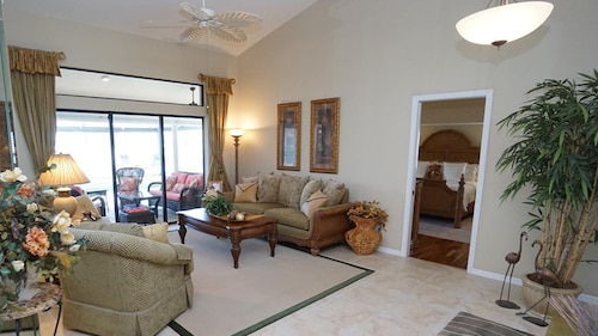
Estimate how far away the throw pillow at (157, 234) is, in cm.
281.1
